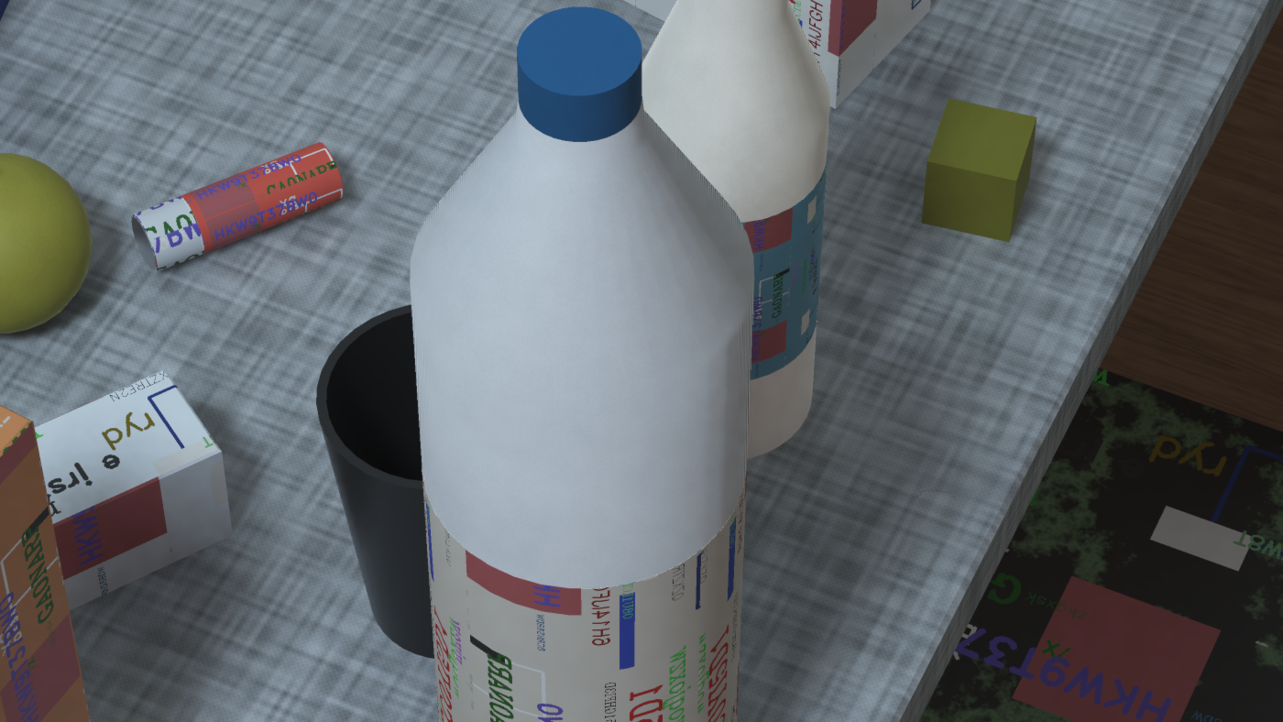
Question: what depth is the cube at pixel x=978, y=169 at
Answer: 1251 mm

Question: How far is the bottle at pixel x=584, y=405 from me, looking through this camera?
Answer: 925 mm

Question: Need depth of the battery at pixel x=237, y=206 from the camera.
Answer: 1255 mm

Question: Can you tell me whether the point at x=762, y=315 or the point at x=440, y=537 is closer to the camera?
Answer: the point at x=440, y=537

